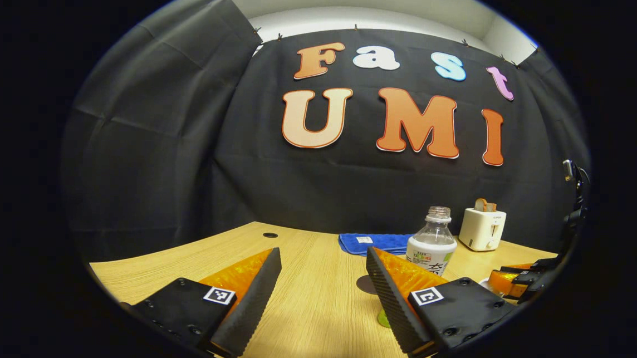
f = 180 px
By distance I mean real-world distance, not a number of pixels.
Point (361, 220) and point (388, 167) sit about 25.6 cm from each other.
The z-distance from the camera to point (322, 264) is 43.0 cm.
Point (260, 88) lies at a distance from point (322, 264) of about 91.6 cm.
In this image, the depth of point (225, 71) is roughly 68.9 cm.
The range from the camera to point (361, 220) is 67.3 cm.
The estimated depth of point (388, 167) from the camera is 64.4 cm.
